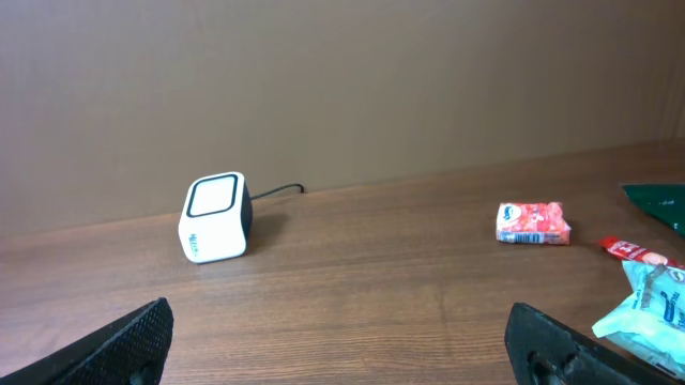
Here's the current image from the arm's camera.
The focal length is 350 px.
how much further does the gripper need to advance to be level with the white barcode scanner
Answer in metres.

around 0.336 metres

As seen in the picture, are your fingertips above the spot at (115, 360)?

yes

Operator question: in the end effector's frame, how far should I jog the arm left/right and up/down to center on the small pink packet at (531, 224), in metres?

right by 0.215 metres; down by 0.125 metres

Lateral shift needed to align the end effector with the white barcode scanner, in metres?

left by 0.170 metres

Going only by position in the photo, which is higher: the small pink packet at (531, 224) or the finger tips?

the small pink packet at (531, 224)

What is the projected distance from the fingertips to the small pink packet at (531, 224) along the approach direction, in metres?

around 0.270 metres

